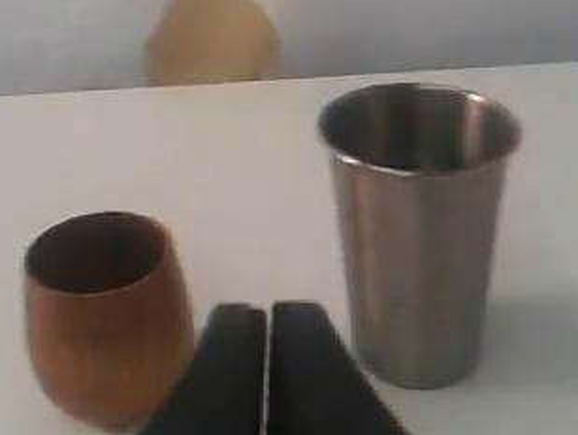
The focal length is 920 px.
Prompt: Can you measure point (241, 161) to point (59, 113)? I need it in inches.
Response: 6.9 inches

Prompt: Next: depth of point (80, 164) minus depth of point (302, 247). I need it in inches.
Response: 4.0 inches

Prompt: Camera distance of point (458, 241)? I need it in inches.
Response: 15.6 inches

Prompt: Is point (59, 113) more in the foreground than point (571, 422)?
Response: no

Prompt: Any idea how far point (191, 162) is from point (571, 422)? I need it in inches.
Response: 12.7 inches

Prompt: What distance separates point (191, 162) from the camera? I need it in inches.
Response: 25.7 inches

